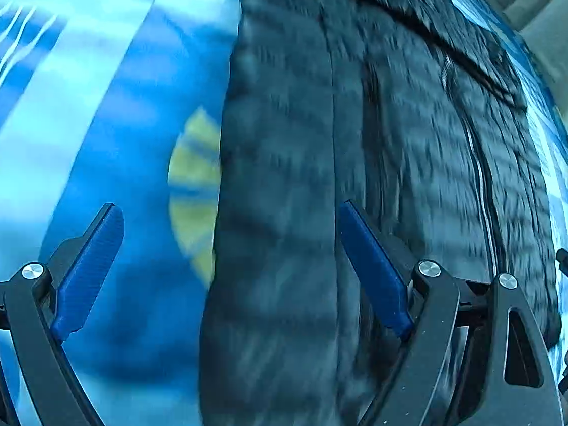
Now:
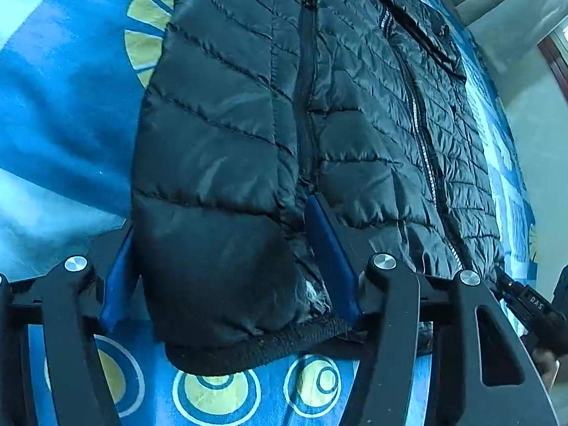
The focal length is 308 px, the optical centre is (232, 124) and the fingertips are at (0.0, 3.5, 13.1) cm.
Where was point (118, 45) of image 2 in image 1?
[164, 225]
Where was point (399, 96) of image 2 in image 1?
[466, 177]
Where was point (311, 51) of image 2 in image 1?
[375, 179]
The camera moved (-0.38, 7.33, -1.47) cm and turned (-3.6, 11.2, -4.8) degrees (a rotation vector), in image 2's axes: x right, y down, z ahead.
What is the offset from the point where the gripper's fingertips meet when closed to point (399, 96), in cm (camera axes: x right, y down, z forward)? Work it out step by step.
Match in image 1: (466, 177)
Lens distortion: too large to triangulate
Depth by eye ≈ 25.9 cm
Right of the camera ≈ 15.8 cm
Down from the camera ≈ -2.6 cm
From the fingertips = (right, down, depth) − fingertips = (15.8, -2.6, 25.9) − (0.0, 3.5, 13.1) = (15.8, -6.1, 12.8) cm
Is that point where the fingertips would close? no
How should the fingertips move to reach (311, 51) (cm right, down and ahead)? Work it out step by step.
Match in image 1: (375, 179)
Lens distortion: noticeable, but triangulation still works here
Corrected for the turn = (375, 179) rotated by (3.6, -11.2, 4.8) degrees = (302, 165)
Disparity in y = 165 − 51 = 114 px
Pixels from centre = 165 − 124 = 41 px
Depth = (focal length × move down − pixels from centre × move ahead) / disparity = (308 × 7.33 − 41 × (-1.47)) / 114 = (2257.64 − (-60.27)) / 114 = 2317.91 / 114 = 20.3 cm
Right of the camera ≈ 5.5 cm
Down from the camera ≈ -5.1 cm
From the fingertips = (right, down, depth) − fingertips = (5.5, -5.1, 20.3) − (0.0, 3.5, 13.1) = (5.5, -8.6, 7.2) cm
Is that point where the fingertips would close? no
